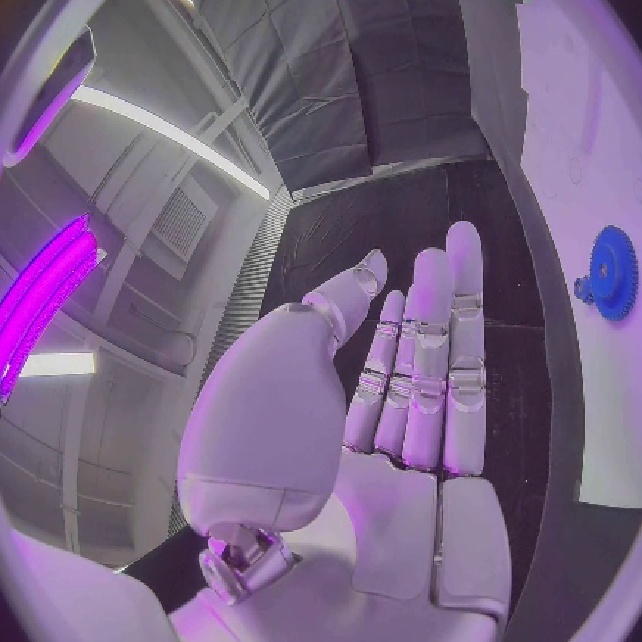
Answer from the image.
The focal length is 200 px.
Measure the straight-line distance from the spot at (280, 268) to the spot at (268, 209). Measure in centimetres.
75 cm

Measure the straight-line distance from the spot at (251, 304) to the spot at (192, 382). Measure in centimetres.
72 cm

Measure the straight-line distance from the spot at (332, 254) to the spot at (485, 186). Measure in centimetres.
88 cm

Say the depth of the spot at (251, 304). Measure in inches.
49 in

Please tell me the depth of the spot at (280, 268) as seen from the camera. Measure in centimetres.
122 cm

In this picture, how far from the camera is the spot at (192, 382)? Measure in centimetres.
134 cm

